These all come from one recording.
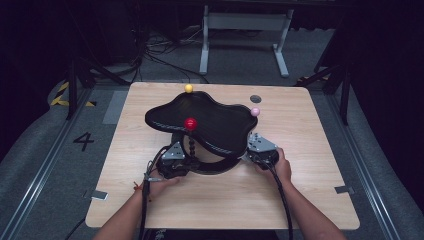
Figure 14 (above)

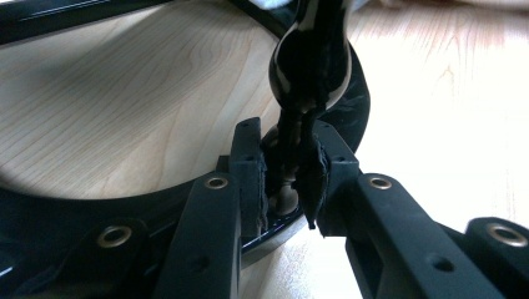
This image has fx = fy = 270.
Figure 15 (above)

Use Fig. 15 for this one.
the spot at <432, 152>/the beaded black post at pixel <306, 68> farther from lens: The spot at <432, 152>
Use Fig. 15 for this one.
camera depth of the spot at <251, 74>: 176 mm
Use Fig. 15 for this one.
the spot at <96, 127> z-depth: 142 mm
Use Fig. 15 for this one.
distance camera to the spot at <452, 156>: 148 mm
